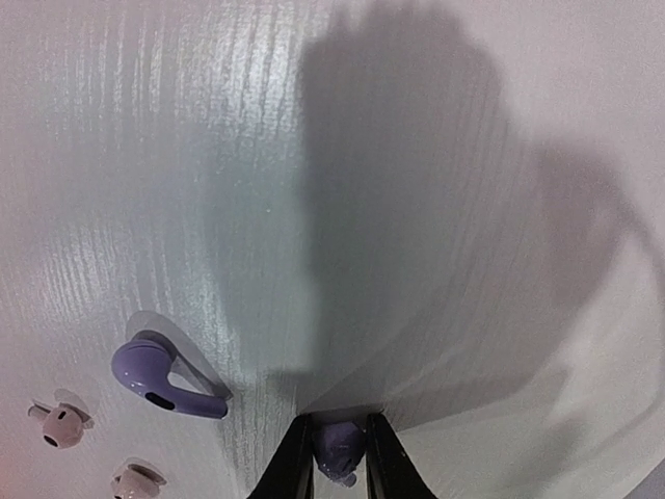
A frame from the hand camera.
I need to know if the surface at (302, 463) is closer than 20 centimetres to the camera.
Yes
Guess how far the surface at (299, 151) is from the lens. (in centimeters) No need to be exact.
6 centimetres
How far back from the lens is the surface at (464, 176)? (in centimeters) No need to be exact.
7 centimetres
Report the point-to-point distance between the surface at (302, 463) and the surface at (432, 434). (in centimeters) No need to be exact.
5 centimetres
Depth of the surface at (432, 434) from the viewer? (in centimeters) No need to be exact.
10 centimetres
